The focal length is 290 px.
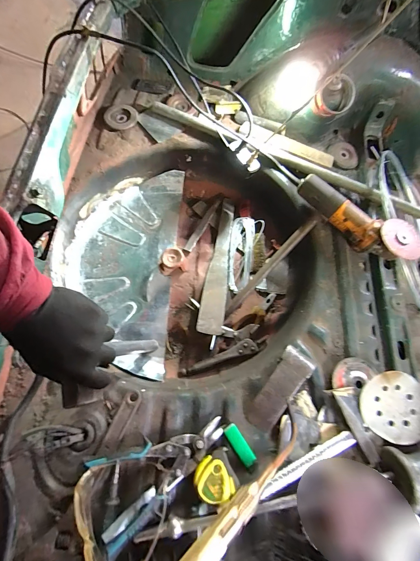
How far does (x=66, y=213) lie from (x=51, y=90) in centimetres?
28.1

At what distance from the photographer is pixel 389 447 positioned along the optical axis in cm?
50.3

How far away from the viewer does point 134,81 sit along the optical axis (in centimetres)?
82.2

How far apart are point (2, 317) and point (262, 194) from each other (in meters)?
0.73

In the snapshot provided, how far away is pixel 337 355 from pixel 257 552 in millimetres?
355

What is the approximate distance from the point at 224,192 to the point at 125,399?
63.1 centimetres

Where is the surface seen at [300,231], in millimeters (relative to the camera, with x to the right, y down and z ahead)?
(216, -119, 680)

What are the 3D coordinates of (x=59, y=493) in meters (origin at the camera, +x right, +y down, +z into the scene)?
(-0.249, 0.350, 0.493)

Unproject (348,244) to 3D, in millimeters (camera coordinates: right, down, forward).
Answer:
(331, -87, 679)

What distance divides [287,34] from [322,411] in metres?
0.87

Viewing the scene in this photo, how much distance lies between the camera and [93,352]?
353mm

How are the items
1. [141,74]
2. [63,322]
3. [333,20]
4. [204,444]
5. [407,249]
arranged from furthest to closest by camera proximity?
1. [141,74]
2. [333,20]
3. [407,249]
4. [204,444]
5. [63,322]

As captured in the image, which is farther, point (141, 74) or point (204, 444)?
point (141, 74)

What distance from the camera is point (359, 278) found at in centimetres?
66.0

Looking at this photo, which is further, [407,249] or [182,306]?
[182,306]

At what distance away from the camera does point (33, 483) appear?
499mm

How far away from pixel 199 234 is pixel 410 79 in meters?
0.67

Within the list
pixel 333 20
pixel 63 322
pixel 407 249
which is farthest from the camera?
pixel 333 20

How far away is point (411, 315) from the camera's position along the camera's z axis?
831 millimetres

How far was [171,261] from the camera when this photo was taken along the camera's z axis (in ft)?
2.37

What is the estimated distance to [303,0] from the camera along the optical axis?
62.5 cm

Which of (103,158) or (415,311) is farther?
(415,311)

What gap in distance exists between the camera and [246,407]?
54.0 centimetres
